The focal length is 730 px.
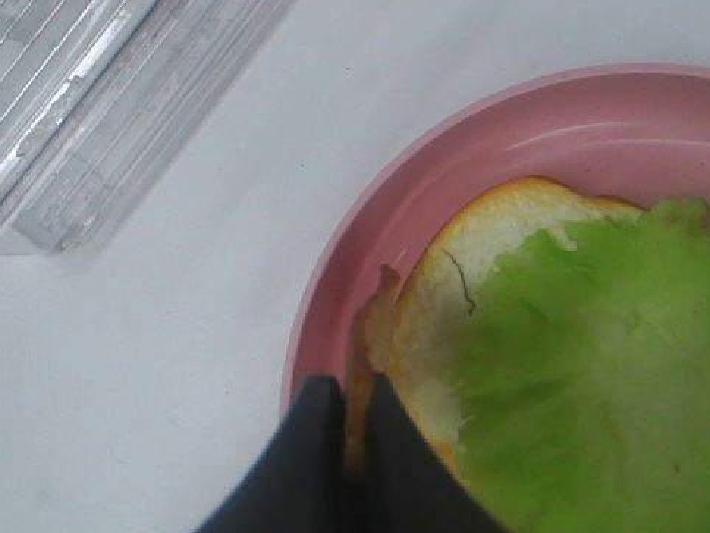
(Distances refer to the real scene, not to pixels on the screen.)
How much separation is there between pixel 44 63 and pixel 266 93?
3.49 inches

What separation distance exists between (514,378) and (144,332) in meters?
0.132

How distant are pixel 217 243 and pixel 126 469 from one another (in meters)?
0.085

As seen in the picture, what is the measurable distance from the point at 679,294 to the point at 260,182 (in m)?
0.141

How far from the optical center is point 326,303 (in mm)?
231

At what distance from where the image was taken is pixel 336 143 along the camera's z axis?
26.0 cm

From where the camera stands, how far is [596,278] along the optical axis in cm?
21.6

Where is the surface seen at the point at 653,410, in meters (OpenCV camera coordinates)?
(0.083, 0.040, 0.208)

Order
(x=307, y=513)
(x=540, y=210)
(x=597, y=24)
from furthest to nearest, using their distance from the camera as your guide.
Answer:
(x=597, y=24) > (x=540, y=210) > (x=307, y=513)

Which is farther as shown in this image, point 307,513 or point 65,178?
point 65,178

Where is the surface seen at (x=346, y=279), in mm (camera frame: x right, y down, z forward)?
(-3, 4, 235)

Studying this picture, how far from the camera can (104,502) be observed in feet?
0.852

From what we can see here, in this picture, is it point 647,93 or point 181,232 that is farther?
point 181,232

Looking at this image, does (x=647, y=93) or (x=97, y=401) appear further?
(x=97, y=401)

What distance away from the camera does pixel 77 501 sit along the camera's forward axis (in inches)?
10.27

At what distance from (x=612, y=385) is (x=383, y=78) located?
0.128 metres

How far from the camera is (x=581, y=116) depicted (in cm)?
23.5

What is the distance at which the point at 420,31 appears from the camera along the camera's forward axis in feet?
0.851

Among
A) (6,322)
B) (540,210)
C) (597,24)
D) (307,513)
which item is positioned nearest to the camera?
(307,513)

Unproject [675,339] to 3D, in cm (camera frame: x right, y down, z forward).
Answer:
(9.0, 2.0, 21.0)

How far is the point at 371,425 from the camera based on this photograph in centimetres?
10.0

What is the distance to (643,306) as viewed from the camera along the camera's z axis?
213 millimetres

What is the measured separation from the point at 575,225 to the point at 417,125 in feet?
0.222
